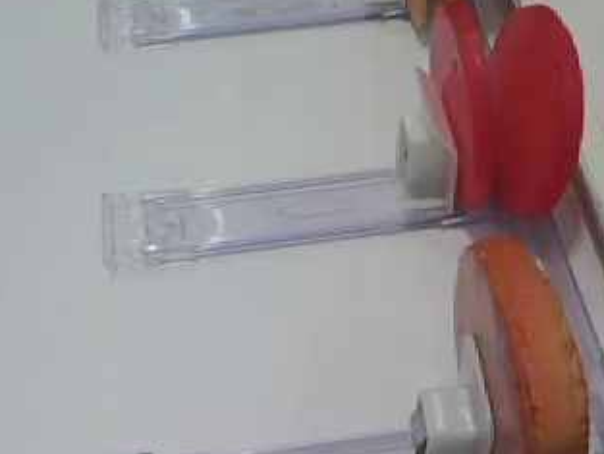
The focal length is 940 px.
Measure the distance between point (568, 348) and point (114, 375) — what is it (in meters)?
0.183

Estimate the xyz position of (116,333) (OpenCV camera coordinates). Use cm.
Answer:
(-7.2, 4.2, 37.3)

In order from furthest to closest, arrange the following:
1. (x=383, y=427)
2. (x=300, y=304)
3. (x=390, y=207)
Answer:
(x=390, y=207), (x=300, y=304), (x=383, y=427)

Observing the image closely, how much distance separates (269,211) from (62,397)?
115mm

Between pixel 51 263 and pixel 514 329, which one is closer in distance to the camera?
pixel 514 329

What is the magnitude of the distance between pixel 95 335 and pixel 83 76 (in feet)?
0.489

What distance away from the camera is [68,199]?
41.8cm

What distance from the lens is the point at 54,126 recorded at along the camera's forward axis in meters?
0.446

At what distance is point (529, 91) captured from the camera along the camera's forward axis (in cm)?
34.9

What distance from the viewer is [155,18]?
492 mm

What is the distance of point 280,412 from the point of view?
348 millimetres

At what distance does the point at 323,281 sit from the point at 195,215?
0.213ft

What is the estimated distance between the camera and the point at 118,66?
1.544 feet

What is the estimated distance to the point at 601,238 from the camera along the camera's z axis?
382mm

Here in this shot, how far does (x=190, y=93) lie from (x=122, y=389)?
159mm

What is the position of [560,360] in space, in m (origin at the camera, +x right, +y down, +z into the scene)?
(0.069, 0.035, 0.247)

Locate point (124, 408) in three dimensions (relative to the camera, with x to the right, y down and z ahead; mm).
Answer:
(-65, 67, 352)

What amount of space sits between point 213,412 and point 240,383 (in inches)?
0.60

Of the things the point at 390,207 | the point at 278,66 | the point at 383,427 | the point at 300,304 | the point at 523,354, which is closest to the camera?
the point at 523,354

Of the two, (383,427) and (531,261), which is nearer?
(531,261)

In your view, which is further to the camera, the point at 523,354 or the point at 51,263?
the point at 51,263

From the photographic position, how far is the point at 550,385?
9.63 inches

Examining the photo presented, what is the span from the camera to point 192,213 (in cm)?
41.0
